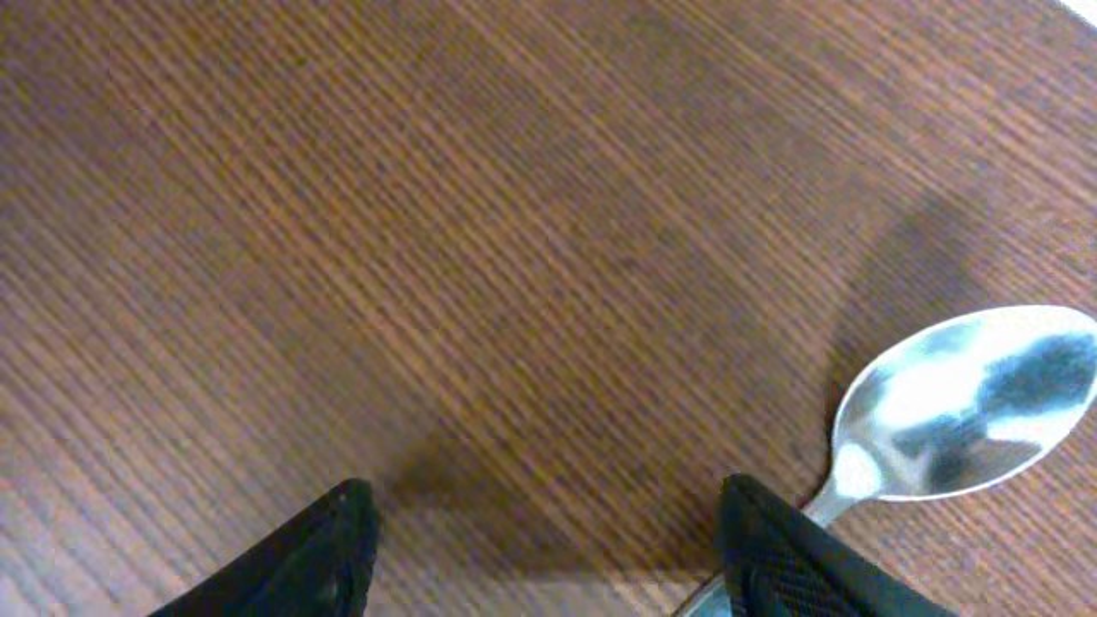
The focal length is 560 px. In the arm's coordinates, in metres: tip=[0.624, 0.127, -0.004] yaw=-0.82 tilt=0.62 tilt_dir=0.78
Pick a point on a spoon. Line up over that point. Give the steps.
Spoon: pixel (969, 408)
Where the gripper would land: (545, 502)
Offset right in the image ≈ 0.074 m
Offset up in the image ≈ 0.017 m
Image right, in the arm's axes = (cos(yaw), sin(yaw)) = (cos(-0.82), sin(-0.82)) = (0.682, -0.731)
Image up, in the arm's axes = (-sin(yaw), cos(yaw)) = (0.731, 0.682)
Move = offset right × image right + offset up × image up = 0.074 × (0.682, -0.731) + 0.017 × (0.731, 0.682) = (0.063, -0.042) m
Goal = tip + move = (0.624, 0.127) + (0.063, -0.042) = (0.687, 0.085) m
Length of the move = √(0.063² + (-0.042)²) = 0.076 m
Lined up before moving (within 0.02 m)? 0.076 ≥ 0.02, so no
